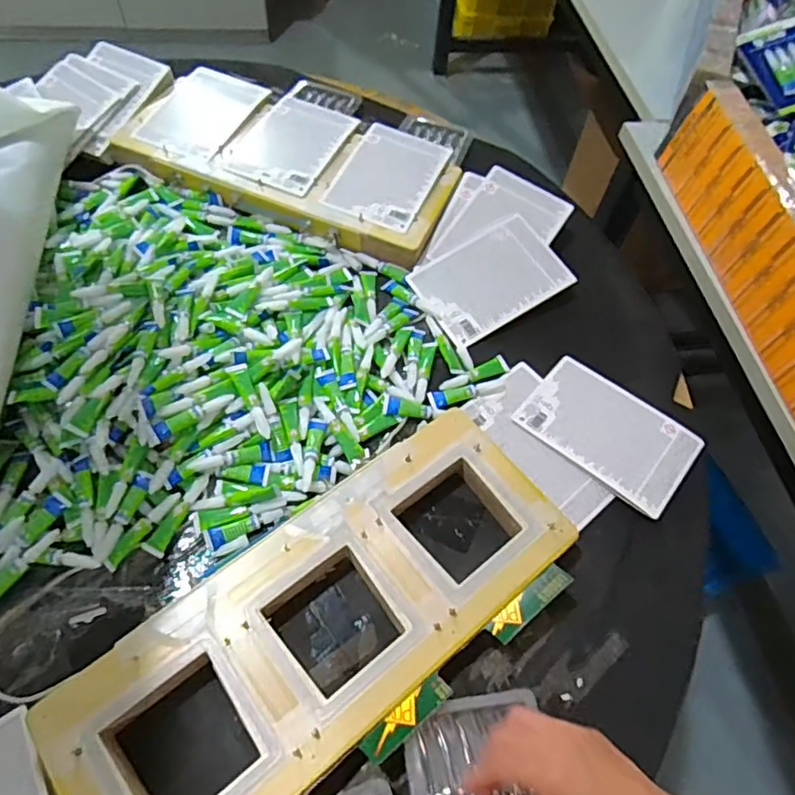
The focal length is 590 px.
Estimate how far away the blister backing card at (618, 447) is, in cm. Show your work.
Edge pixels: (541, 383), (682, 482)
True size: about 18.0 cm
Size in the image = sqrt((682 - 541)^2 + (482 - 383)^2) = 172 px
Distance from the camera = focal length * true size / size in the image = 590 * 18.0 / 172 = 61.7 cm
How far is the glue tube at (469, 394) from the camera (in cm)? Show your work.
Edge pixels: (428, 402), (503, 387)
True size: about 8.1 cm
Size in the image = sqrt((503 - 428)^2 + (402 - 387)^2) = 76 px
Distance from the camera = focal length * true size / size in the image = 590 * 8.1 / 76 = 62.9 cm
